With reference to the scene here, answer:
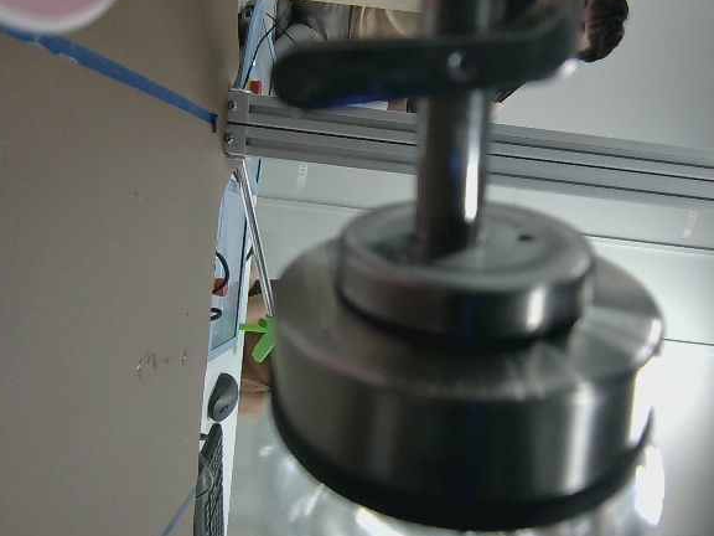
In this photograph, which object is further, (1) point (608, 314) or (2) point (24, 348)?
(2) point (24, 348)

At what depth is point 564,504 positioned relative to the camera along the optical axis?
5.63 inches

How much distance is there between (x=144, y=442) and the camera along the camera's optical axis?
0.472 m

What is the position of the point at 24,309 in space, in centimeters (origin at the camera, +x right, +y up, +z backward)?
(-16.3, -2.0, -28.4)

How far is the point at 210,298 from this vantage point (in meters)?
0.619

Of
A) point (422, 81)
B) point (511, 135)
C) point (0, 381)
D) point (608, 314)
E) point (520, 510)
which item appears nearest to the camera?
point (422, 81)

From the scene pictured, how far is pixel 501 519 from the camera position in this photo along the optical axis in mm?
140

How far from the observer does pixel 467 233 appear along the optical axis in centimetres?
14.9

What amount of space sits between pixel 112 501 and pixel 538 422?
0.383 m

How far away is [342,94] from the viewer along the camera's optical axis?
0.120m

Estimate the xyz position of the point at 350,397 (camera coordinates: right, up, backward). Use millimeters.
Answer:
(-2, -33, -146)

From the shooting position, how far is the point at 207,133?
536mm

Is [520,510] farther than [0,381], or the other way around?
[0,381]

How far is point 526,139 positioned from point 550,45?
18.54 inches

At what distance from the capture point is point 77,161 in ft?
1.036

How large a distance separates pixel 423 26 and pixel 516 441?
98 millimetres

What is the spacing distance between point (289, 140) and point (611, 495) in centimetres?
48.1

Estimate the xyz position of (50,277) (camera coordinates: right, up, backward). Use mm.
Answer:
(-160, -5, -303)

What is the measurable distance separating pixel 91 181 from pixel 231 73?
285 mm

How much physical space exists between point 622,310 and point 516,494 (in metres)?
0.066

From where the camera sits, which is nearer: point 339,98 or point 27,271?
point 339,98

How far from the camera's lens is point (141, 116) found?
0.393 m

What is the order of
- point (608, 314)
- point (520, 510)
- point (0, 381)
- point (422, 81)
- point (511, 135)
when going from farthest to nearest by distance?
point (511, 135) → point (0, 381) → point (608, 314) → point (520, 510) → point (422, 81)
